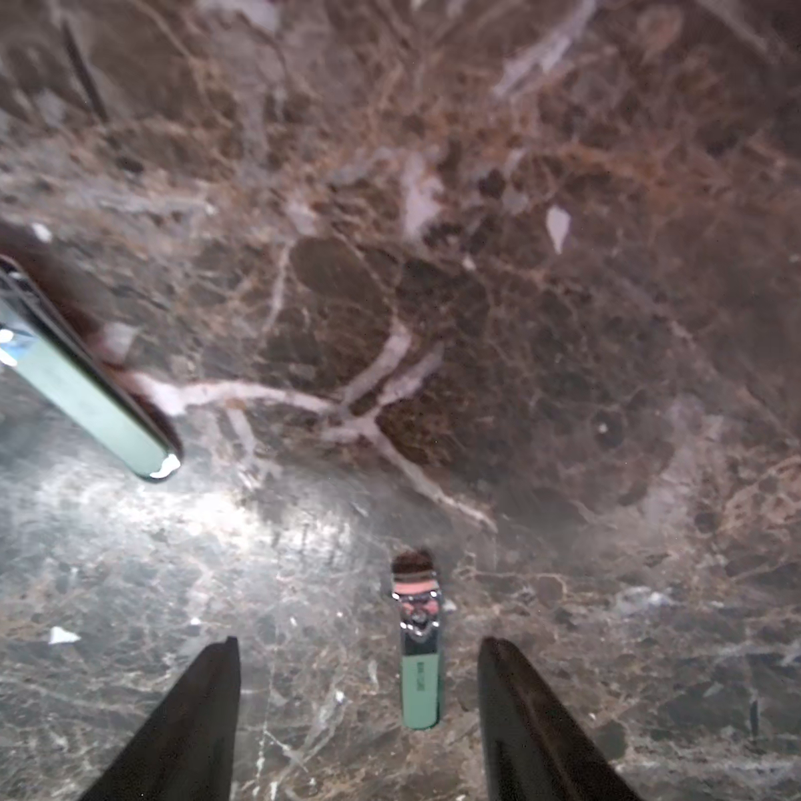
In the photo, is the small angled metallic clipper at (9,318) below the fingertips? No.
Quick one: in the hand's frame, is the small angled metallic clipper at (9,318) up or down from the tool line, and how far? Move 6.2cm up.
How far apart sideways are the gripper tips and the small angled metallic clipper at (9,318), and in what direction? Probably 7.1cm left.
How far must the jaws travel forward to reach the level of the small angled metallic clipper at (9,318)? Looks like 2.6cm.
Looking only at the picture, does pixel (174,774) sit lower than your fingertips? Yes.
